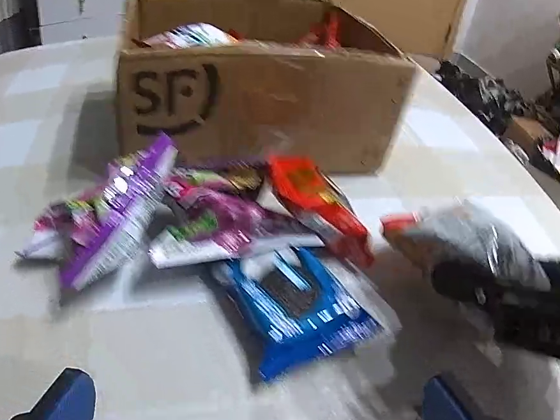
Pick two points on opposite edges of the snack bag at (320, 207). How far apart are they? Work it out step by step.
True span ≈ 9.4 cm
Edges: (273, 158), (372, 261)
Apparent span = √((372 − 273)² + (261 − 158)²) = 143 px
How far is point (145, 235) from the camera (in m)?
0.262
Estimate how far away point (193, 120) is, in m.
0.260
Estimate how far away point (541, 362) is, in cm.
22.2
